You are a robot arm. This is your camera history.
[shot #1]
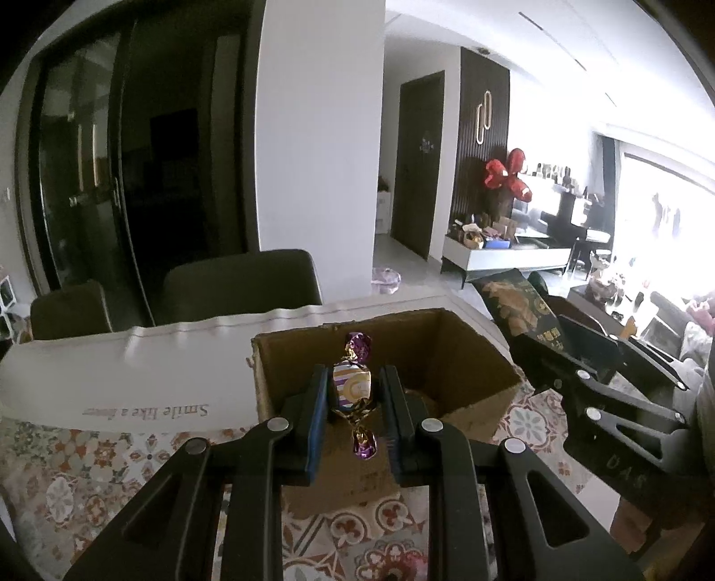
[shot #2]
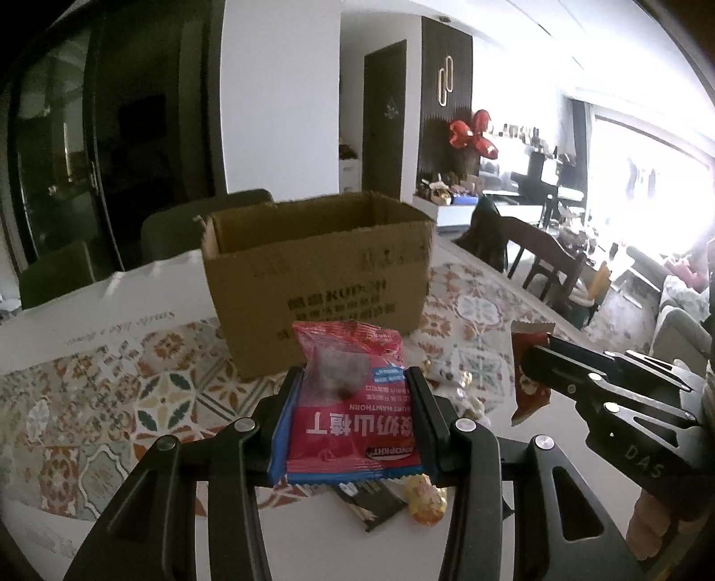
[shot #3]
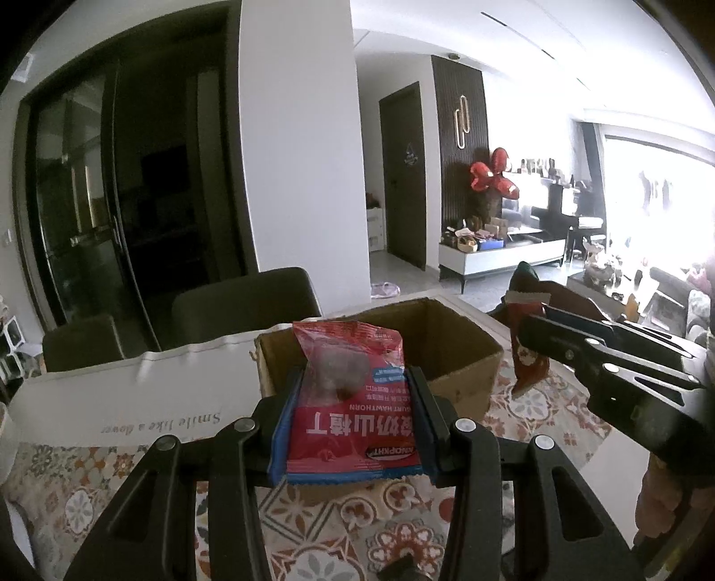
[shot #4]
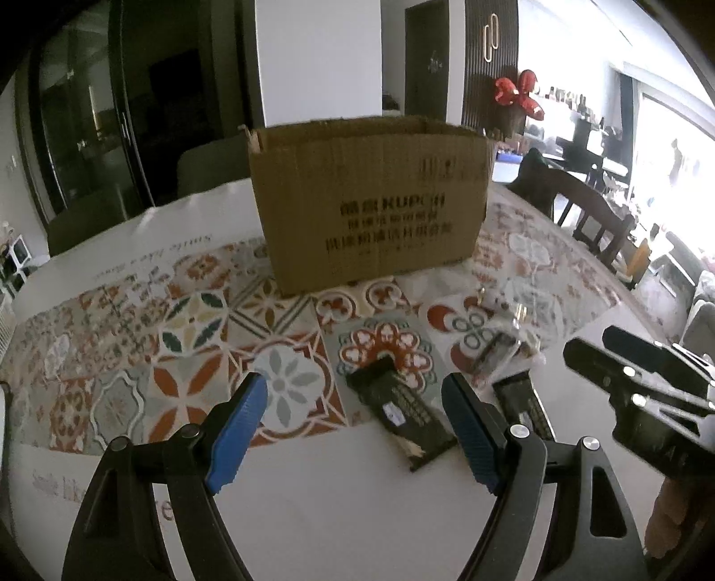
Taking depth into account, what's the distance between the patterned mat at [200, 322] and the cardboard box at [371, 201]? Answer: 8.3 in
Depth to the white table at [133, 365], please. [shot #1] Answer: 15.6 in
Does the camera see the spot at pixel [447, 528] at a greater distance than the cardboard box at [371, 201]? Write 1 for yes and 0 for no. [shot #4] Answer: 0
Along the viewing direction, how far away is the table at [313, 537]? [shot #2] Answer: 6.1 in
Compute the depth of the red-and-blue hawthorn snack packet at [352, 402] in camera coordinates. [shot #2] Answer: 3.9 in
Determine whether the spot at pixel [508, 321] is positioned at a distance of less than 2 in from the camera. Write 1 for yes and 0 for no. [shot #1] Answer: 0
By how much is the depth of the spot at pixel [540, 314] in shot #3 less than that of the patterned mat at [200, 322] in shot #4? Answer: 4.9 in
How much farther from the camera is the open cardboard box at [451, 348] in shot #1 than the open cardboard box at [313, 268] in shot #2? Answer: 3.5 in
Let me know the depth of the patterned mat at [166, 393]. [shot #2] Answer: 10.1 in
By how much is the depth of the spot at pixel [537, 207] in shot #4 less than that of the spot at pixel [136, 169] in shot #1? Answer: 14.1 in
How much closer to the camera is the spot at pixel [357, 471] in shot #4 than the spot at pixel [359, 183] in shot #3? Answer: 45.9 in
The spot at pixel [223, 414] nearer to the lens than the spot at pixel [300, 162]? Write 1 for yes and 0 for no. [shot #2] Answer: 1
